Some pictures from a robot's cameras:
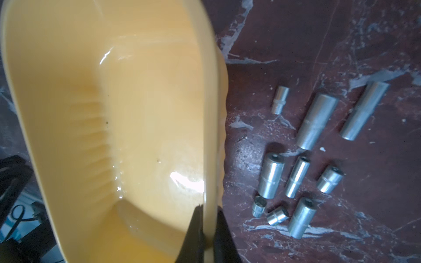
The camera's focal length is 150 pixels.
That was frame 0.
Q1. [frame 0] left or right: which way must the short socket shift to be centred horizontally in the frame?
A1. Left.

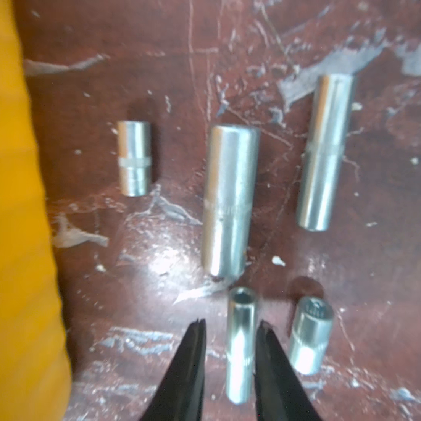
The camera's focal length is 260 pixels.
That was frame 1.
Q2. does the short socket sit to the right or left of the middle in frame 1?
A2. Right.

